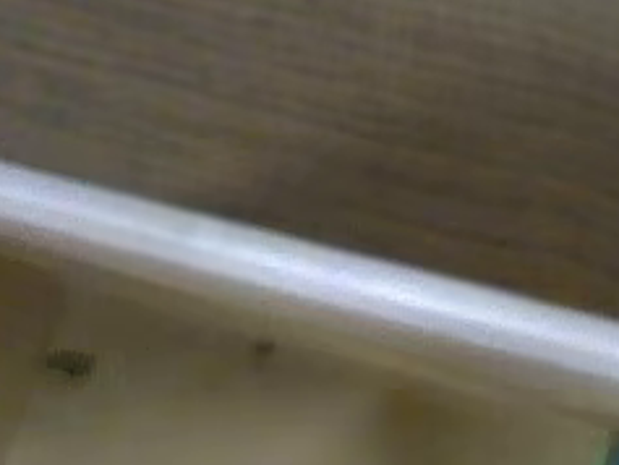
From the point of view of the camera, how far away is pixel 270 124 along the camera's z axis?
17.6cm

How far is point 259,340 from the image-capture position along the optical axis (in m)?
0.164

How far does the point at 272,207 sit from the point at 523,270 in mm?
51

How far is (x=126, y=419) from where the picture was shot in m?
0.166

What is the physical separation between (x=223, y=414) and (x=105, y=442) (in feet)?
0.076

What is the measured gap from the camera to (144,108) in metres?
0.181

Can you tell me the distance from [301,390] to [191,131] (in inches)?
2.26

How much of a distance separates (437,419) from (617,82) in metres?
0.077

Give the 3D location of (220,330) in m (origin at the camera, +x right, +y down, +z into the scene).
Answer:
(-0.016, 0.019, 0.166)

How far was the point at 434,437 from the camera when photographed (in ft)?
0.512

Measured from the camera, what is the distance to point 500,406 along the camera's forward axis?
0.154 m

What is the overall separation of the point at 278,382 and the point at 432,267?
0.121 ft

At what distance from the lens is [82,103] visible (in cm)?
18.4

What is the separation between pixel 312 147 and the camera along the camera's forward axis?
0.569ft

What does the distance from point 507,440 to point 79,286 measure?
88mm

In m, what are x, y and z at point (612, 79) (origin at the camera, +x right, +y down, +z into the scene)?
(0.062, -0.031, 0.167)

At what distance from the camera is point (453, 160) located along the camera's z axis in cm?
16.8

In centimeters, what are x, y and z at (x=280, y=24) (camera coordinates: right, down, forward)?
(-0.5, -4.3, 18.1)
